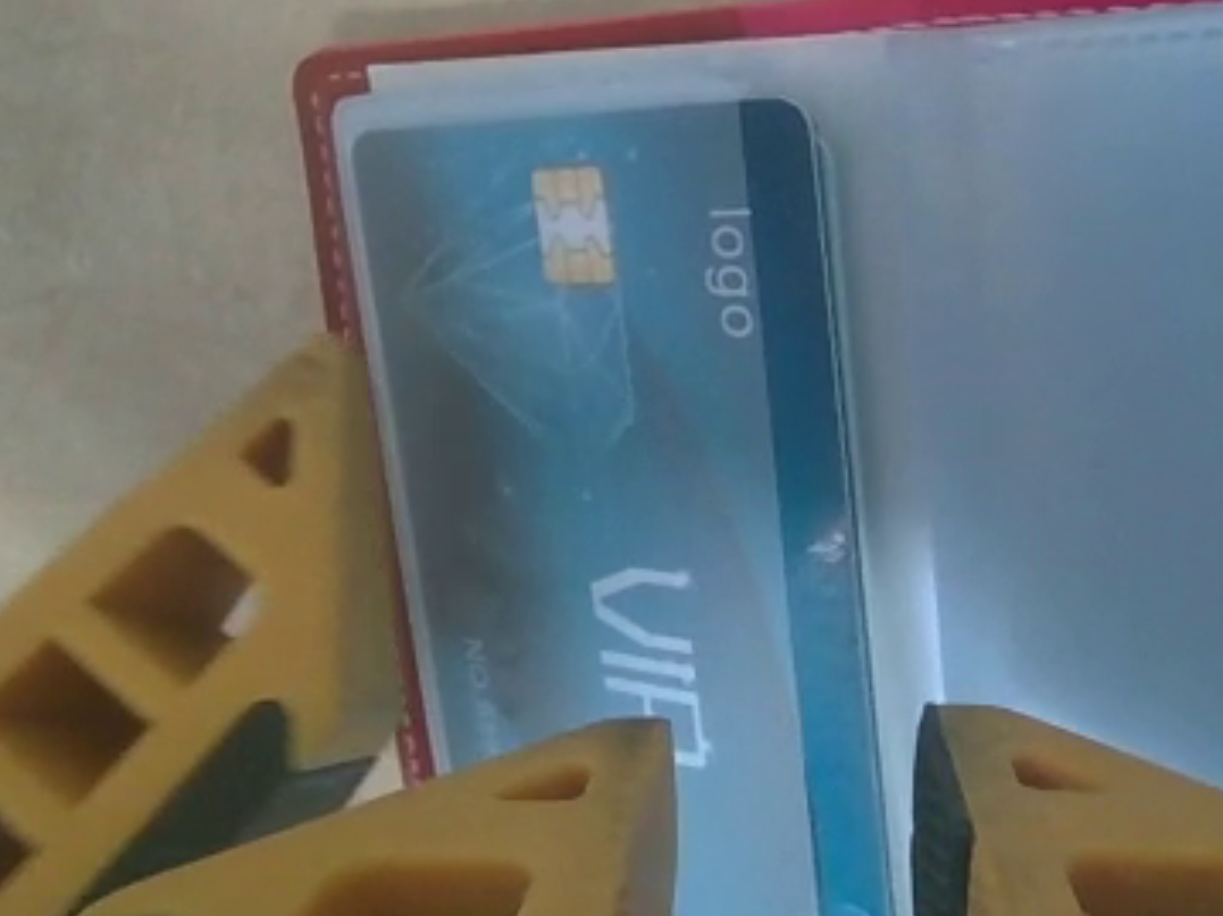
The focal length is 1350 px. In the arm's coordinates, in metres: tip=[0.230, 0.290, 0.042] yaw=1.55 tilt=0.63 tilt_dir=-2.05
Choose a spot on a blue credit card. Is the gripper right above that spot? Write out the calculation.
Blue credit card: at (604, 338)
Where the gripper would land: (958, 645)
Gap right in the image ≈ -0.035 m
Gap up in the image ≈ 0.022 m
Image right, in the arm's axes = (cos(yaw), sin(yaw)) = (cos(1.55), sin(1.55)) = (0.021, 1.000)
Image up, in the arm's axes = (-sin(yaw), cos(yaw)) = (-1.000, 0.021)
Move = gap right × image right + gap up × image up = -0.035 × (0.021, 1.000) + 0.022 × (-1.000, 0.021) = (-0.023, -0.035) m
Target = tip + move = (0.230, 0.290) + (-0.023, -0.035) = (0.207, 0.255) m
Distance to move = √((-0.023)² + (-0.035)²) = 0.042 m
Lined up (within 0.02 m)? 0.042 ≥ 0.02, so no
